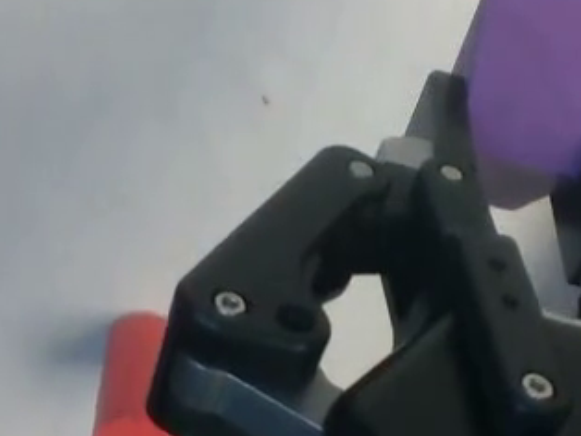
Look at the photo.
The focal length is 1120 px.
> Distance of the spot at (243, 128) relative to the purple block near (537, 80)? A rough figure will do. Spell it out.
seven inches
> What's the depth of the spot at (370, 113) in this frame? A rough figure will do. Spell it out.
sixteen inches
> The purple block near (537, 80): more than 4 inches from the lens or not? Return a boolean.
true
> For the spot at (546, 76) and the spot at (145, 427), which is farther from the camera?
the spot at (145, 427)
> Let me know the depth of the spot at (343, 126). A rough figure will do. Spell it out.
sixteen inches
